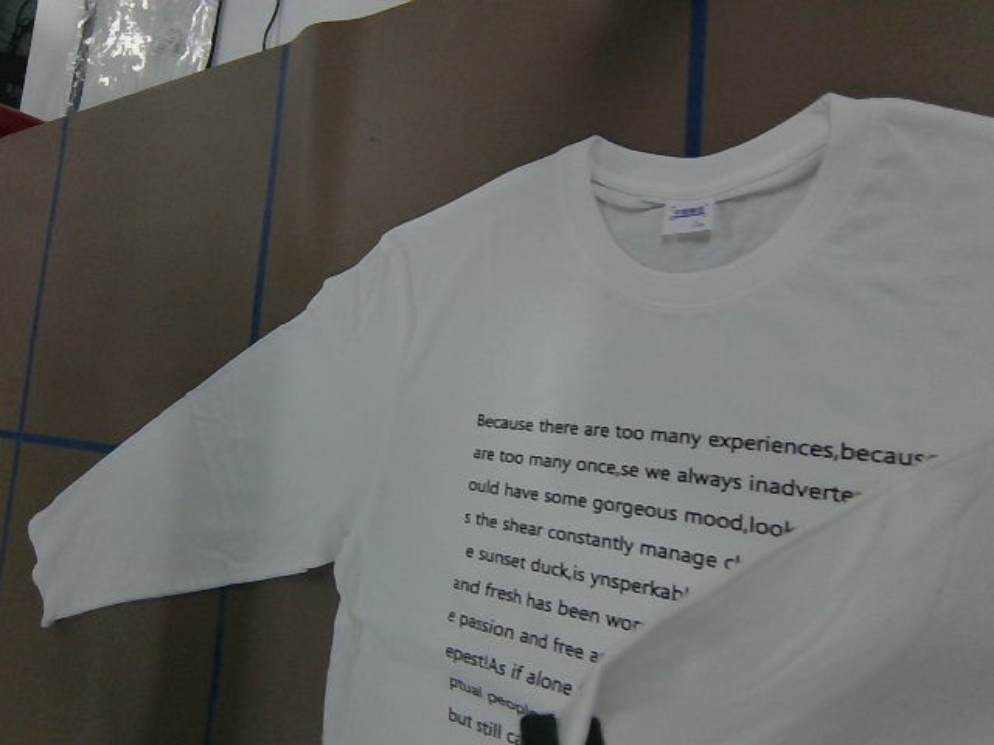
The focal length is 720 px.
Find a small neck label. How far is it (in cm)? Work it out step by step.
Pixel: (688, 216)
Opposite edges: (664, 218), (712, 214)
Span in pixels = sqrt((712 - 664)**2 + (218 - 214)**2) = 48 px
Real span ~ 2.9 cm
Depth = focal length * real span / span in pixels = 720 * 2.9 / 48 = 43.5 cm
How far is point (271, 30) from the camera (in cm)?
86.7
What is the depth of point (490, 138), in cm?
53.9
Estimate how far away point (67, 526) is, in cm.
76.7
